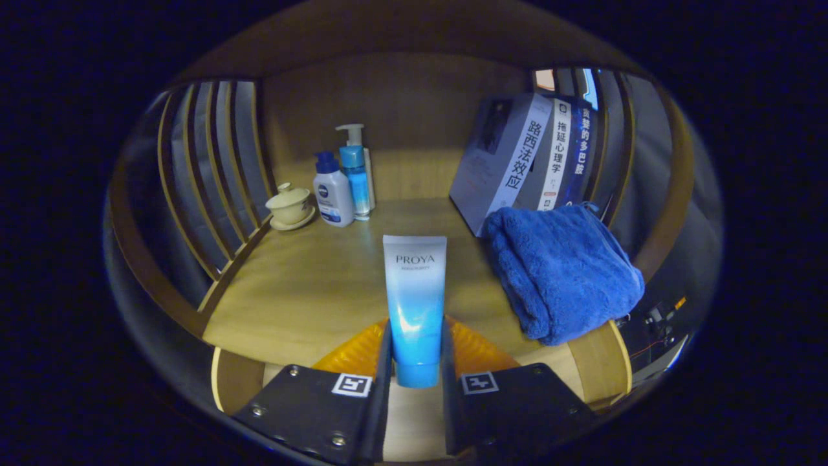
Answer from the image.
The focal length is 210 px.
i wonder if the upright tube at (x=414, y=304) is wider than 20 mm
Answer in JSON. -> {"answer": true}
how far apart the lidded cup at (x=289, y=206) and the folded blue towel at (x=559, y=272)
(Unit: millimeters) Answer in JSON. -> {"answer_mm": 378}
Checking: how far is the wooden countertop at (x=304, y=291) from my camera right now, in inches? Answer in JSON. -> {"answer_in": 8.6}
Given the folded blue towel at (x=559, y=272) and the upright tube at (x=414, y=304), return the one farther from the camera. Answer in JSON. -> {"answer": "folded blue towel"}
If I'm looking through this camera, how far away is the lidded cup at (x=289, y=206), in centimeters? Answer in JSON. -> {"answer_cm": 29.6}
